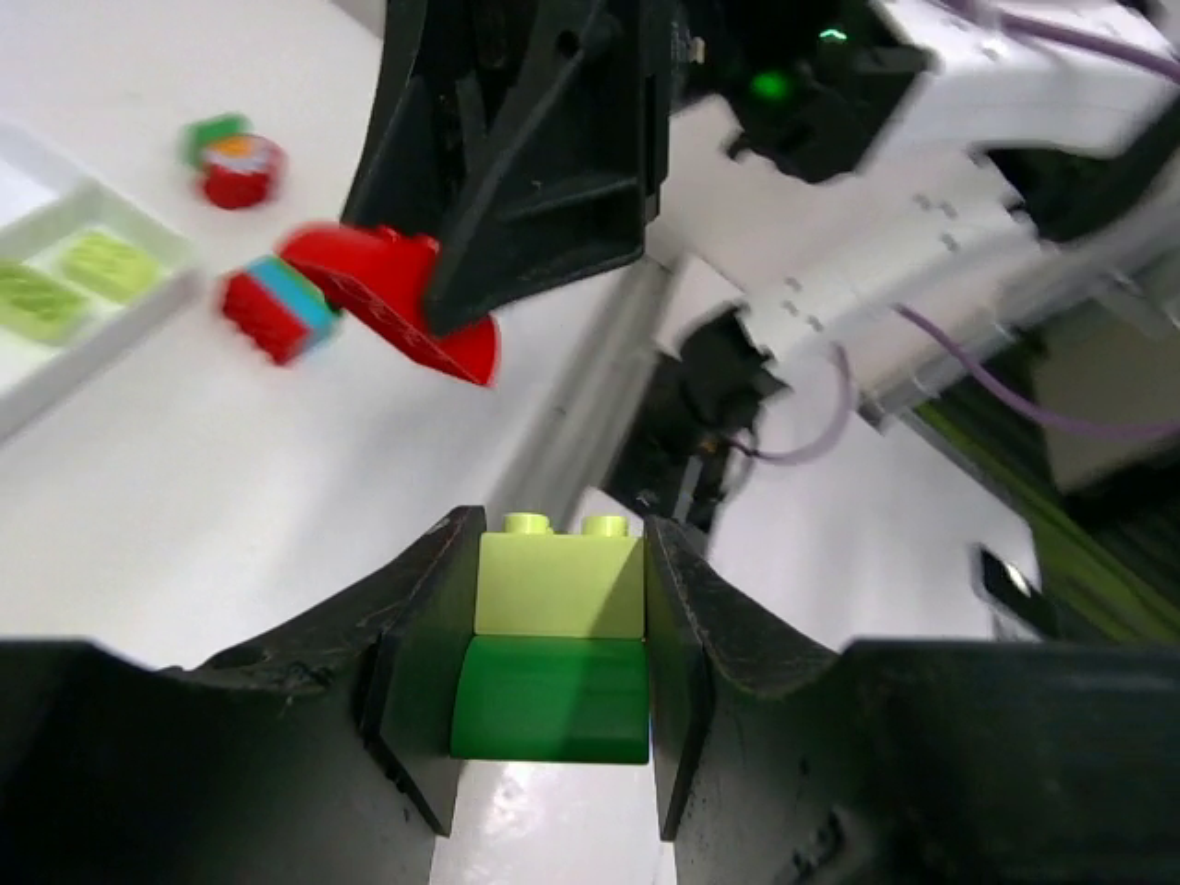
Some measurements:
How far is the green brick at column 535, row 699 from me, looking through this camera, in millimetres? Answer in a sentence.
Measured from the camera, the green brick at column 535, row 699 is 119 millimetres away.
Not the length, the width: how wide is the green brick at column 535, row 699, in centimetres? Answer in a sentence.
To fit around the green brick at column 535, row 699, the fingers should spread 2.0 centimetres.
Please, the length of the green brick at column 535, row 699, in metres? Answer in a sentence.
Lengthwise, the green brick at column 535, row 699 comes in at around 0.031 metres.
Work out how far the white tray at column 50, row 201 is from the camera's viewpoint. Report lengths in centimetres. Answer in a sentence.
Measured from the camera, the white tray at column 50, row 201 is 46.8 centimetres away.
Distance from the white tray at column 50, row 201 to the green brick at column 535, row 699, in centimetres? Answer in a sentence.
The green brick at column 535, row 699 and the white tray at column 50, row 201 sit about 53.0 centimetres from each other.
